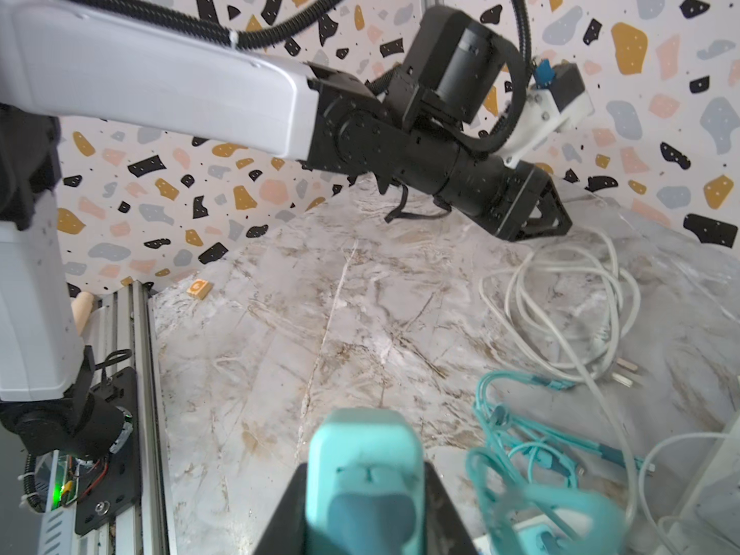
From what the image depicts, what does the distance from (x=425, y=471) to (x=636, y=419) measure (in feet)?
1.199

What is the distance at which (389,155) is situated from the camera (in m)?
0.269

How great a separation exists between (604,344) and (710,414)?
9.8cm

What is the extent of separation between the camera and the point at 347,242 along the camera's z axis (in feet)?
1.979

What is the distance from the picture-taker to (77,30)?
182 millimetres

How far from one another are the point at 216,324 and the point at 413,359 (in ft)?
1.053

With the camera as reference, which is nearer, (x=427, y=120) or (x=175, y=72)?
(x=175, y=72)

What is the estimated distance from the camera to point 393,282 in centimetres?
51.9

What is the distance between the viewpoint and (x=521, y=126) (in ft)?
1.038

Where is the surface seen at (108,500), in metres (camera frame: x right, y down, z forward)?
(-0.299, 0.237, 0.381)

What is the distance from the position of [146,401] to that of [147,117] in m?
0.401

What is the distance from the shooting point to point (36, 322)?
28.6 cm

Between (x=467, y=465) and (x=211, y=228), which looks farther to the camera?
(x=211, y=228)

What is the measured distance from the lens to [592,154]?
54.6cm

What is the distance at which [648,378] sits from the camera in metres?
0.355

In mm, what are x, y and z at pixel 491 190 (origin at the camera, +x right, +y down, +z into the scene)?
(111, -74, 318)

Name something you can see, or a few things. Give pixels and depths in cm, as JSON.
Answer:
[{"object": "teal plug", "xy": [366, 458], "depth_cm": 7.2}]

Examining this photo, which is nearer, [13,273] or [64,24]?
[64,24]
